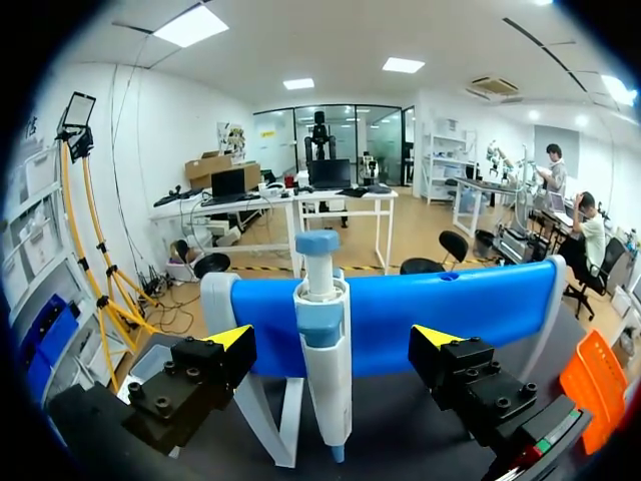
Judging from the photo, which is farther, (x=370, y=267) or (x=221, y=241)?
(x=221, y=241)

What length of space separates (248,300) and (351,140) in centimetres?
564.9

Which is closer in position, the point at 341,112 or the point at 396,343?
the point at 396,343

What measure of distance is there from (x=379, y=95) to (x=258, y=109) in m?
3.159

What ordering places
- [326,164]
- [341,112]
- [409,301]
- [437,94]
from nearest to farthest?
[409,301]
[326,164]
[437,94]
[341,112]

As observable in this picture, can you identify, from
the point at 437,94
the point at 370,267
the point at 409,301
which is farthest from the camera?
the point at 437,94

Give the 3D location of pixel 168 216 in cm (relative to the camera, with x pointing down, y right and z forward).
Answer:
(-32.0, -152.0, 154.8)

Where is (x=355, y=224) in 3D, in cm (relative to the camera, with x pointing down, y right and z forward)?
(-37.5, 34.5, 303.0)

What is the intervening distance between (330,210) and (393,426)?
2.849 meters

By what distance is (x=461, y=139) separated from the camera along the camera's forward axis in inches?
133.62

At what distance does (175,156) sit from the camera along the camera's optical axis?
2.099 meters

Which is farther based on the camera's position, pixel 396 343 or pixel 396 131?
pixel 396 131

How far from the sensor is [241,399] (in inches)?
4.89

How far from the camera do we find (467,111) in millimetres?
3208

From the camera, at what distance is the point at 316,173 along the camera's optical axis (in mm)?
1860

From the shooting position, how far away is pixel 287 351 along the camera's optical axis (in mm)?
119

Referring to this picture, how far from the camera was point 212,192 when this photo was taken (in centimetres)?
172.5

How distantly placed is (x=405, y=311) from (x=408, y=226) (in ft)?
9.810

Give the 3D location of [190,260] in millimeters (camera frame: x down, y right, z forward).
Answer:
(87, -1368, 1750)

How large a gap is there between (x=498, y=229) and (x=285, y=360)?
3.194 metres

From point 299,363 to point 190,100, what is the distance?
12.233ft

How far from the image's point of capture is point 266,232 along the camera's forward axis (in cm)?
292.4

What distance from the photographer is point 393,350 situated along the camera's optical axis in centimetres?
11.9
